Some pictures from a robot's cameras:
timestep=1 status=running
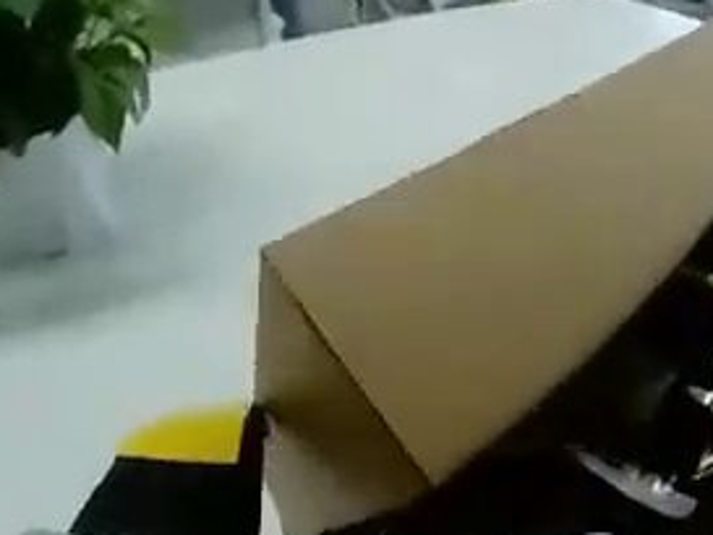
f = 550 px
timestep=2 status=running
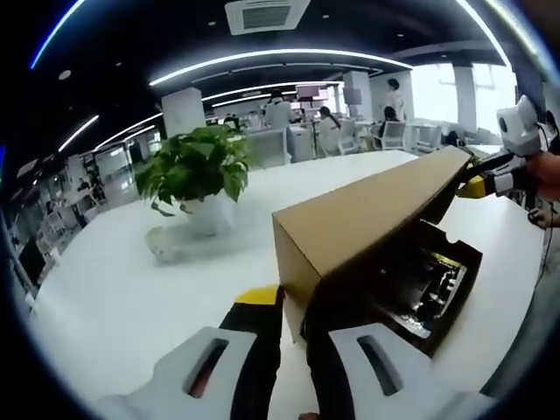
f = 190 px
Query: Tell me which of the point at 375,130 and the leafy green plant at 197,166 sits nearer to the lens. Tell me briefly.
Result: the leafy green plant at 197,166
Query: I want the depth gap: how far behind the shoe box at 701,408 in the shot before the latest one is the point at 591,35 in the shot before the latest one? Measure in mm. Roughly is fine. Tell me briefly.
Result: That's about 648 millimeters.
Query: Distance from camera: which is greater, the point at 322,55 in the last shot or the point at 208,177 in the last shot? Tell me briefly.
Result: The point at 322,55 in the last shot is further.
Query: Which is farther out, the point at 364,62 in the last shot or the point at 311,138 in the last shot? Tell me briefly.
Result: That would be the point at 364,62 in the last shot.
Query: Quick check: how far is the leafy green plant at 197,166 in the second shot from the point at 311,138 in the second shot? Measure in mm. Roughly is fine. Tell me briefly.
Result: About 3072 millimeters, straight-line.
